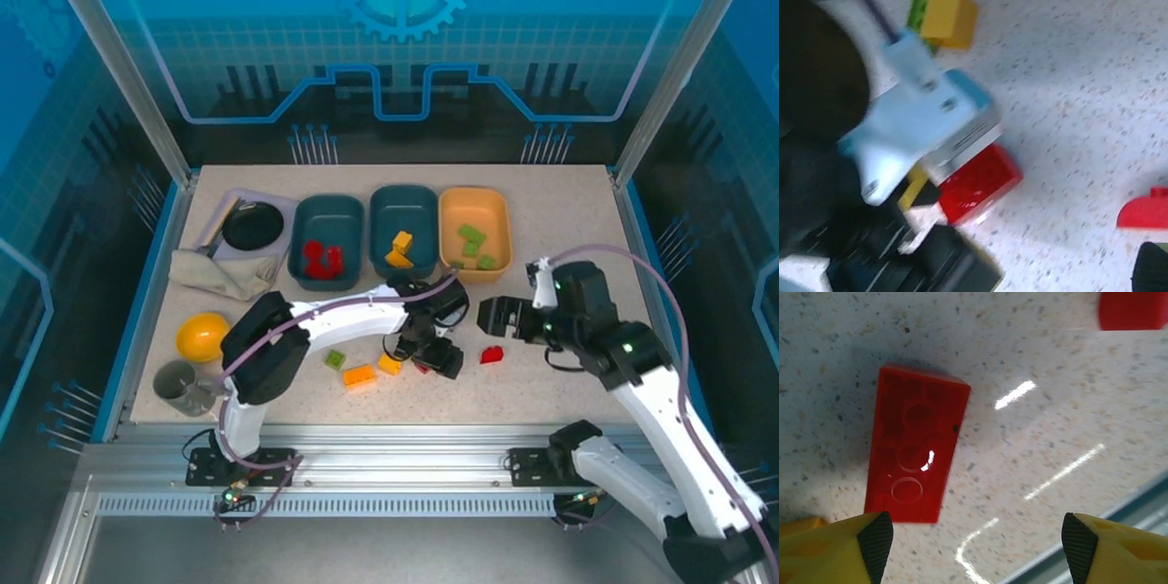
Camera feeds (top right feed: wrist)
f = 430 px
Distance the end effector must still advance to draw level with the smaller red brick at 1163,209, in centimeters? No need to be exact. Return JSON.
=> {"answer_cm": 12}
Sideways, where's the smaller red brick at 1163,209 compared to the fingertips, in centimeters? No need to be exact. Return JSON. Count left as positive.
=> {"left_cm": -12}
